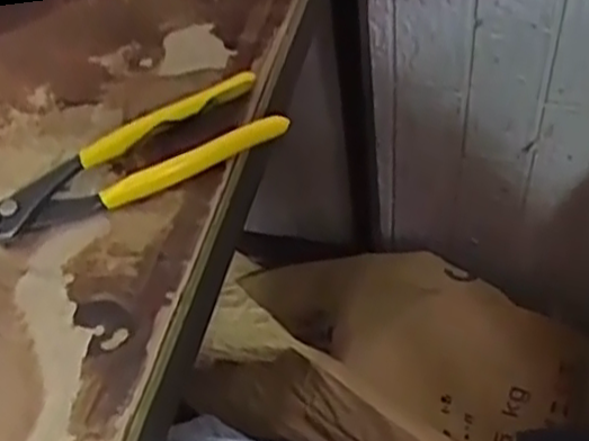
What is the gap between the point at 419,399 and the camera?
0.93 meters

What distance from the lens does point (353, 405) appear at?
73.8 cm

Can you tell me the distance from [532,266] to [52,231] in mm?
687

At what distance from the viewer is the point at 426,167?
34.46 inches

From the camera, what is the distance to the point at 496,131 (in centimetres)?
78.5

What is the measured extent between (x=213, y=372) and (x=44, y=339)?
0.41 m

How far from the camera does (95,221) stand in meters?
0.42

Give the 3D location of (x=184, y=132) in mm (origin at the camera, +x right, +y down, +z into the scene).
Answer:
(-62, -50, 452)

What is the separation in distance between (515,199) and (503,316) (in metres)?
0.15

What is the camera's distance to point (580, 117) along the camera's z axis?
0.74 metres

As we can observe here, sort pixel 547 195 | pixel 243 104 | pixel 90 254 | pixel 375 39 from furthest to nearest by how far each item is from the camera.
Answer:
pixel 547 195, pixel 375 39, pixel 243 104, pixel 90 254

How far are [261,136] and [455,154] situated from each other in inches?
18.14

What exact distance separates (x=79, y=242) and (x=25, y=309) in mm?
43

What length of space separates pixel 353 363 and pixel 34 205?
1.889ft

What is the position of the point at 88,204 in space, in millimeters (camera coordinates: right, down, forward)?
(-109, -9, 425)

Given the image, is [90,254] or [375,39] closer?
[90,254]

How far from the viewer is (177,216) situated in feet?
1.36

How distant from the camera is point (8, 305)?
0.40 m

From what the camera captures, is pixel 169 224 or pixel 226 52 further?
pixel 226 52

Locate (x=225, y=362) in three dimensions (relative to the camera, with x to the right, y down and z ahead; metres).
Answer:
(-0.066, 0.138, 0.774)

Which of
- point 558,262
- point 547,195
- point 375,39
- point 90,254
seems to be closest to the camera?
point 90,254

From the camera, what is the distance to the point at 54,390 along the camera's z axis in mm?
369
